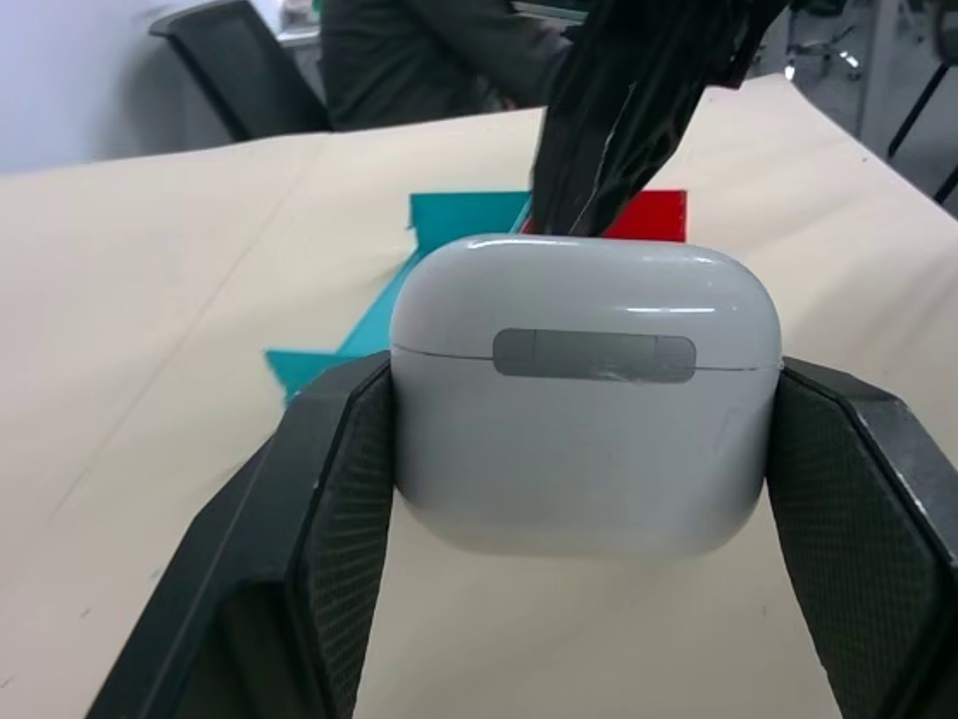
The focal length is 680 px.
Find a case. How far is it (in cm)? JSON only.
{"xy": [584, 390], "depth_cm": 8.5}
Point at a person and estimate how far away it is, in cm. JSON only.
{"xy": [431, 18], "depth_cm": 90.1}
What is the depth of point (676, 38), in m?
0.154
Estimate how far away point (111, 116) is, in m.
0.859
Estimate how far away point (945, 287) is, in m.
0.291
